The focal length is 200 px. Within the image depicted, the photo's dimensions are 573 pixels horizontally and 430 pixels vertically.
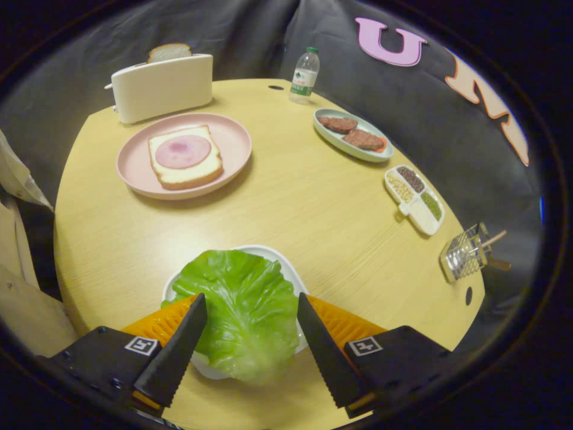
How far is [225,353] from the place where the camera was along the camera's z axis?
0.10 m

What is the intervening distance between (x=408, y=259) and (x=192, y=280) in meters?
0.31

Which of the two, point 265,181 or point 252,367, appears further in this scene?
point 265,181

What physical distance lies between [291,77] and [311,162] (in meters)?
0.65

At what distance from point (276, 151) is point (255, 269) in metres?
0.25

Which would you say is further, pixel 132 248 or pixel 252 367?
pixel 132 248

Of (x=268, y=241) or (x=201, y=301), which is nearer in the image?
(x=201, y=301)

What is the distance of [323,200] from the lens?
29.2 cm

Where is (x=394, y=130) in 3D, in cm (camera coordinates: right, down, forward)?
(36.2, -31.5, 51.2)

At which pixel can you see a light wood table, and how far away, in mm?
[291,202], 274 mm

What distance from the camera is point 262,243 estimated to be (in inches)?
8.94

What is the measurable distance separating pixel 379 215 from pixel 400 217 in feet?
0.17

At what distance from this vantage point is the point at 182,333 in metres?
0.07

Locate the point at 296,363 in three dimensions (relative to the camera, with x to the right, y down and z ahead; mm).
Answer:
(18, 181, 151)

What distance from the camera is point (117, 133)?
26.6 centimetres

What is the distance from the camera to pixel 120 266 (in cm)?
15.8

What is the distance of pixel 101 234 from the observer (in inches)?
6.54

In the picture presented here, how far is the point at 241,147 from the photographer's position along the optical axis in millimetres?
283
